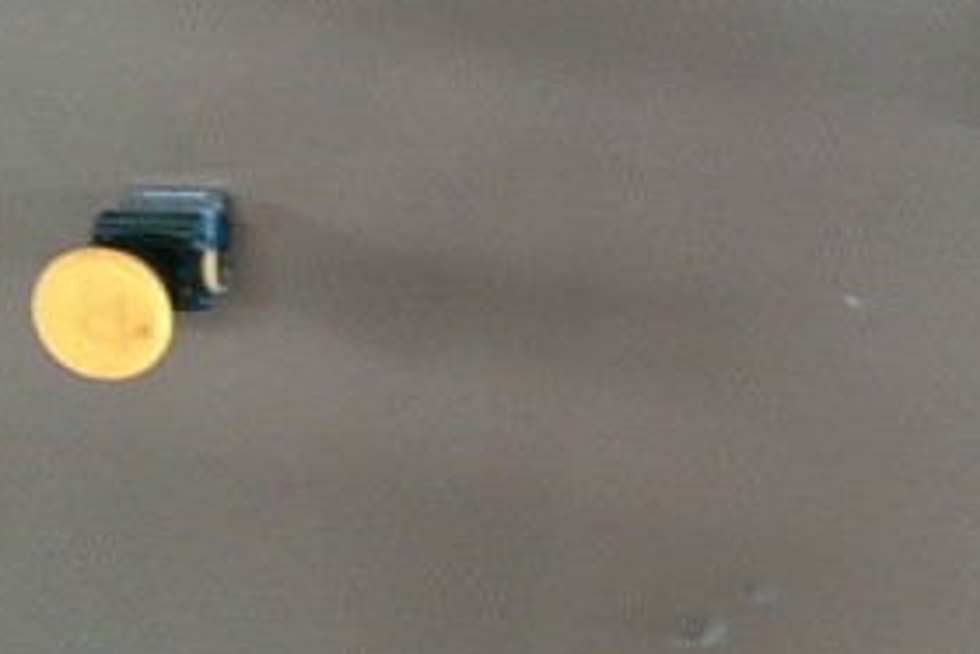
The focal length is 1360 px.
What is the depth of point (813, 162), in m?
0.431
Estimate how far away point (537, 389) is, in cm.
46.1
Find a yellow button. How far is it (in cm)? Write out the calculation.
Position in the image: (99, 299)
Endpoints: (52, 262), (153, 363)
Span in the image = sqrt((153 - 52)^2 + (363 - 262)^2) = 143 px
Actual span: about 4.0 cm
Depth = focal length * actual span / span in the image = 1360 * 4.0 / 143 = 38.0 cm
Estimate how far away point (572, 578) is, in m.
0.484
